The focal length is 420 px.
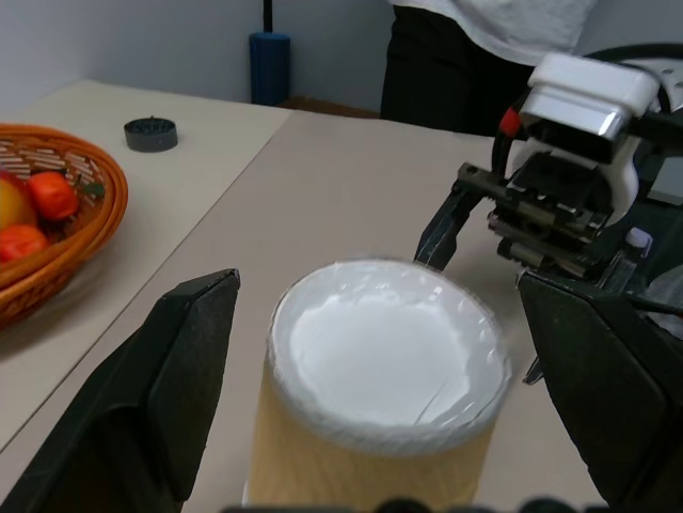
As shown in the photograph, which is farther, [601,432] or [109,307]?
[109,307]

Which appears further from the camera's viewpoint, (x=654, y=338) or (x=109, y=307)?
(x=109, y=307)

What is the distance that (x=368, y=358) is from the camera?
0.107 m

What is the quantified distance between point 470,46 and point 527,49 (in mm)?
107

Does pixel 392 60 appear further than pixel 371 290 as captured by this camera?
Yes

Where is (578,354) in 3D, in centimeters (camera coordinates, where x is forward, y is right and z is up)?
(7.8, 4.4, -1.8)

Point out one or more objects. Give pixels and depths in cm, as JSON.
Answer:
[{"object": "person", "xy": [470, 53], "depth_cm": 72.9}]

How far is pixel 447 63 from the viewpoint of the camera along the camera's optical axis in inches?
28.71

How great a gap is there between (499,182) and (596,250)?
0.185 ft

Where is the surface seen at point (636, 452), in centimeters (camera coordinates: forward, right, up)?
(6.4, 4.5, -3.0)

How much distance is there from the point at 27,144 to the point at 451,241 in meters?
0.388

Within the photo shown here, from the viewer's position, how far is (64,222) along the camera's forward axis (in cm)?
34.3

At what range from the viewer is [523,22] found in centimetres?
71.5

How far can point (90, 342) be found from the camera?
0.279m

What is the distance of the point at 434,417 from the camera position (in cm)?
10.2

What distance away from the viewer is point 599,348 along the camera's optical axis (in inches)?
2.83

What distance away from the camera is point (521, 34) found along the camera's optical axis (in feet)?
2.378

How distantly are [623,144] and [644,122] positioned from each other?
0.017m
